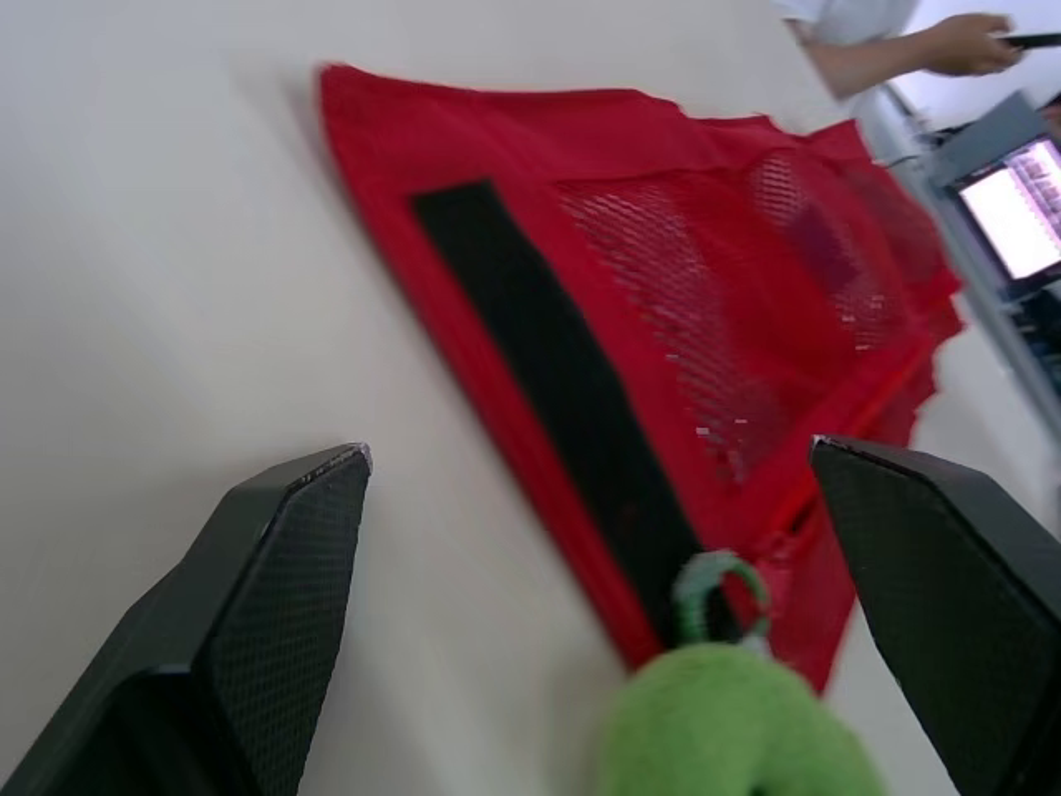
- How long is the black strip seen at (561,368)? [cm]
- 8.5 centimeters end to end.
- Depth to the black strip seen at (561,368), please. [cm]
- Looks like 12.2 centimeters.
